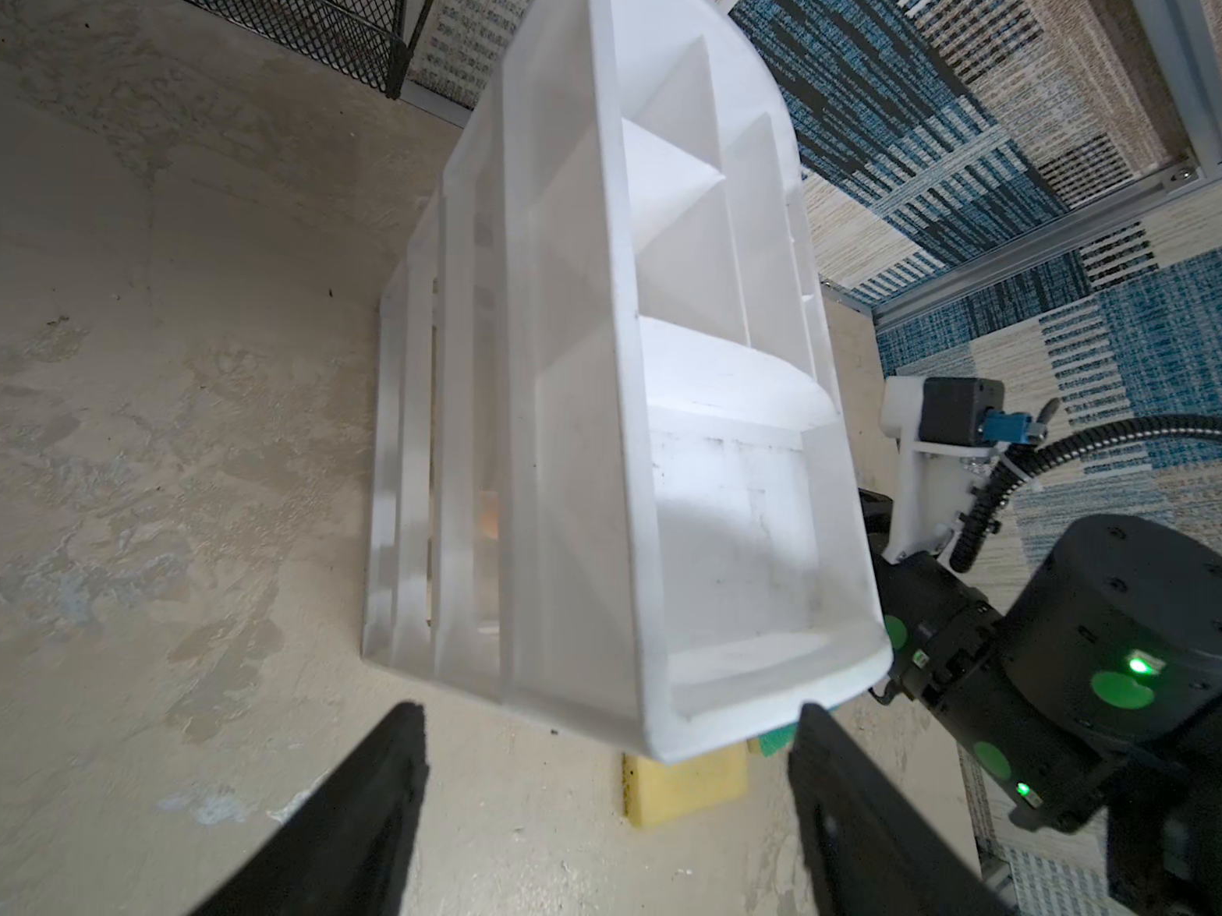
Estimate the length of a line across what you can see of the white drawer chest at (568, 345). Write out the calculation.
Real size ~ 20.3 cm
Edges: (511, 41), (646, 756)
Size in pixels = sqrt((646 - 511)**2 + (756 - 41)**2) = 728 px
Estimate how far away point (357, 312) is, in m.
0.359
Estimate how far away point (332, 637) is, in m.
0.304
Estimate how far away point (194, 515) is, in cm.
28.2
